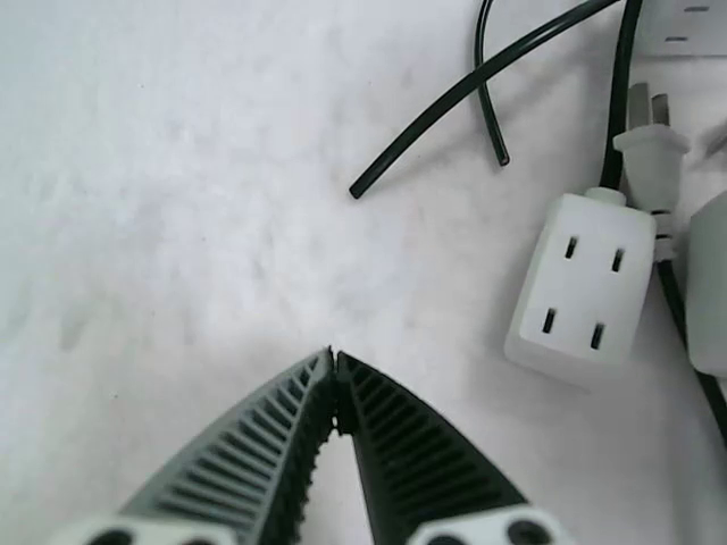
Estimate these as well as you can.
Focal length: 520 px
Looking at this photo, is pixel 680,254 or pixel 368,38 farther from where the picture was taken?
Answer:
Pixel 368,38.
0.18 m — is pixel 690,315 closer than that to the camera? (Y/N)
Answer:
Y.
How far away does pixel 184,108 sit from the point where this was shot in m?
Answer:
0.169 m.
